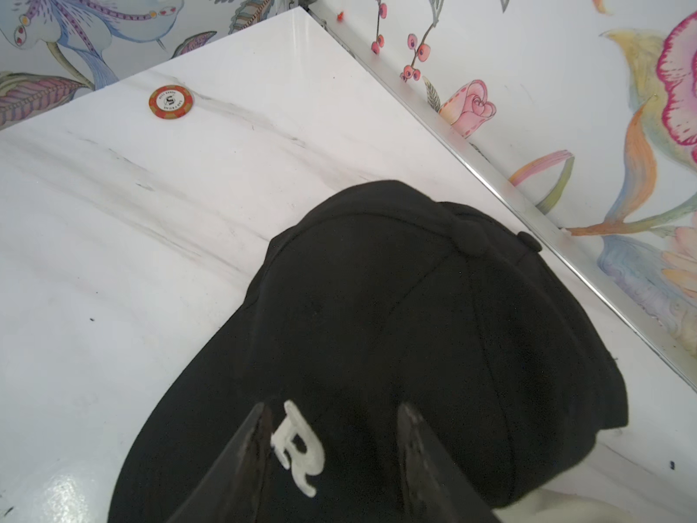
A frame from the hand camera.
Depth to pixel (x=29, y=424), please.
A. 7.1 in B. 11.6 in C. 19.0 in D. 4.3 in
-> A
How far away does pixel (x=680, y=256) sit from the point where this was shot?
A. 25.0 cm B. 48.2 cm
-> A
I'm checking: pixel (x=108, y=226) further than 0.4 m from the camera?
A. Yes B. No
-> B
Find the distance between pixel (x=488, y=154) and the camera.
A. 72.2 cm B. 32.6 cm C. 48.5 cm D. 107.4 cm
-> B
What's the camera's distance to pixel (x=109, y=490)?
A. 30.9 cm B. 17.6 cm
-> B
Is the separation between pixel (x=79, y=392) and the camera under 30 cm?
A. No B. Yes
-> B
